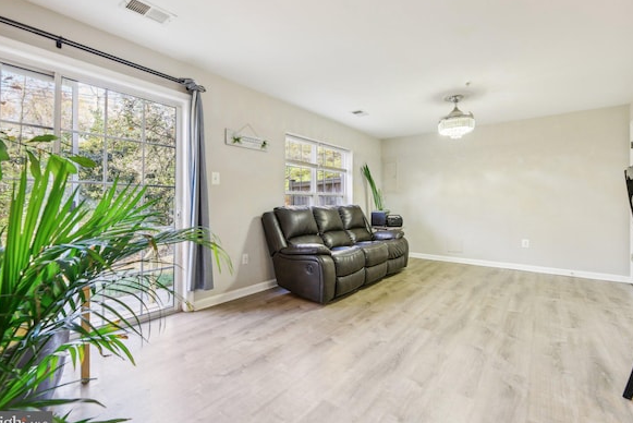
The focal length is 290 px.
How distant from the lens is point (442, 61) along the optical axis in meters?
2.63

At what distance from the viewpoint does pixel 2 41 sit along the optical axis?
73.3 inches

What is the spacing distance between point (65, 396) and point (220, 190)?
194 cm

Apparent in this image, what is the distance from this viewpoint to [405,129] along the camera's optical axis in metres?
5.10

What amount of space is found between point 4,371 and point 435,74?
3.43m

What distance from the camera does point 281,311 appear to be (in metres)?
2.82

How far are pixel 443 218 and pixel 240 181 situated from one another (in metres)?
3.72

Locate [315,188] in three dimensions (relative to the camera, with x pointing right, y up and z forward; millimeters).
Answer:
(-7, 373, 4517)

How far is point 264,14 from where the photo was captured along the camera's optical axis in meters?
2.04

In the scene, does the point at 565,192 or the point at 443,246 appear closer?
the point at 565,192

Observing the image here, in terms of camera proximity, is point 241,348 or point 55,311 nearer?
point 55,311

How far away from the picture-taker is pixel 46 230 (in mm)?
689

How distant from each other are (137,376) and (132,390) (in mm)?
140

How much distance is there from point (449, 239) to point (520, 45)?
341 centimetres

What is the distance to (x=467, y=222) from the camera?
4904mm

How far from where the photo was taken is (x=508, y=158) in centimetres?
451

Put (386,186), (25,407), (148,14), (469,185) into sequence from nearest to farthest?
(25,407)
(148,14)
(469,185)
(386,186)

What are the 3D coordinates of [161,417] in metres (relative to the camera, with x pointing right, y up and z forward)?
(-0.76, -1.02, 1.49)

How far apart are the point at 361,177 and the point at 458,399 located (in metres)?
4.23

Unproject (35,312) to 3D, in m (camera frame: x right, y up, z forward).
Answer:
(-0.61, -0.22, 0.66)

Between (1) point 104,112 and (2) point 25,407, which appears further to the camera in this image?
(1) point 104,112

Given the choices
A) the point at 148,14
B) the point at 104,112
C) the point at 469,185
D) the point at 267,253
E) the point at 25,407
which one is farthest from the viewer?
the point at 469,185

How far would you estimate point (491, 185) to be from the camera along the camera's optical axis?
183 inches
